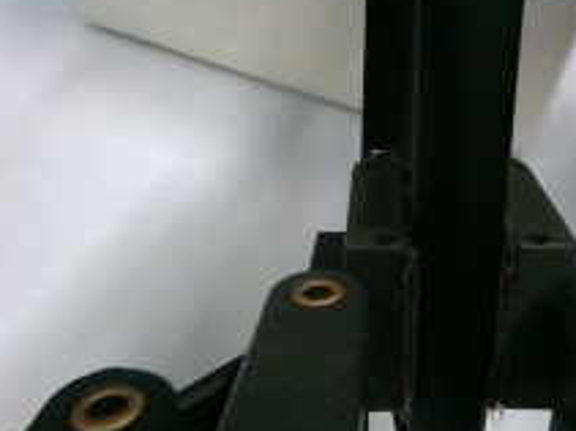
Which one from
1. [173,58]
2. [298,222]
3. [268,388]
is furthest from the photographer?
[173,58]

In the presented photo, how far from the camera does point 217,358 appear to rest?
0.218 metres

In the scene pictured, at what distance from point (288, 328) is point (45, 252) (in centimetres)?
20.6

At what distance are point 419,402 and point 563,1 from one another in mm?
179

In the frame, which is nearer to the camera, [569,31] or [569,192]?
[569,31]

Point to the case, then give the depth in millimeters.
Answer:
(451,126), 68 millimeters

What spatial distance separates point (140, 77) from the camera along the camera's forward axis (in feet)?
1.055

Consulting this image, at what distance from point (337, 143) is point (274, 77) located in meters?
0.052

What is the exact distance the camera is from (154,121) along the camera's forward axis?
0.299m

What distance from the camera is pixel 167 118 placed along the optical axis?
0.988 ft

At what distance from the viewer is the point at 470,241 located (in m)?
0.072

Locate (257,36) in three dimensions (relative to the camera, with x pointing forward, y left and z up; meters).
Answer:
(0.291, 0.014, 0.088)

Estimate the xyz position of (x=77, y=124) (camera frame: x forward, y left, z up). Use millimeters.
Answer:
(299, 99, 45)

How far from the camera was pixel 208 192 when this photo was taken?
269 millimetres

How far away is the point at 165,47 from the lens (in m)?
0.333

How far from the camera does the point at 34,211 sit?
10.41 inches

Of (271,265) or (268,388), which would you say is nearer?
(268,388)

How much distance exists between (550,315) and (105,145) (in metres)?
0.251
